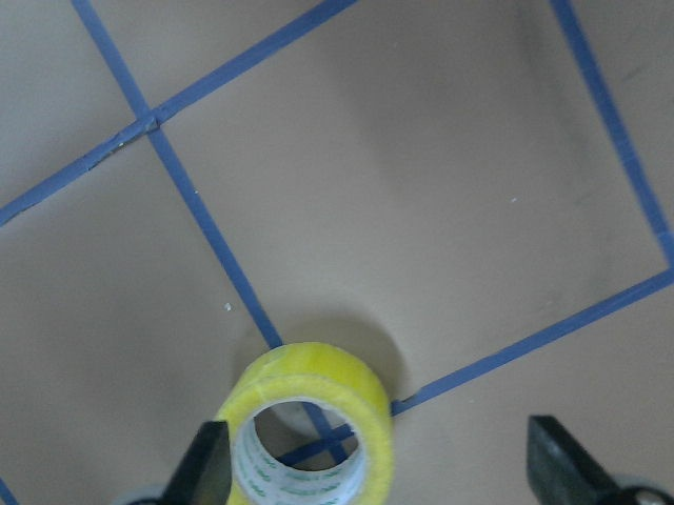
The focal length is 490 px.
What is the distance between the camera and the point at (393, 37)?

11.1 in

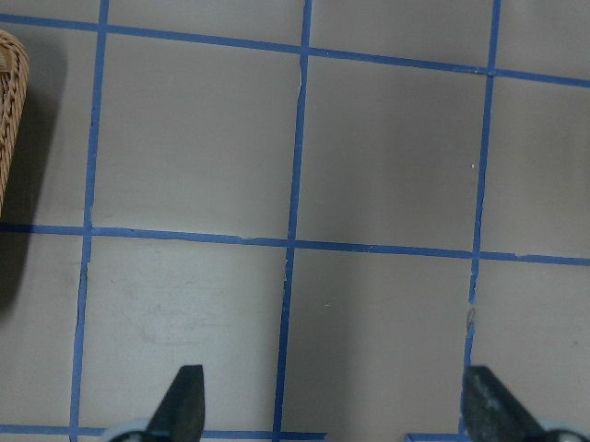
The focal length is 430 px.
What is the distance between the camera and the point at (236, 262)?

20.3 in

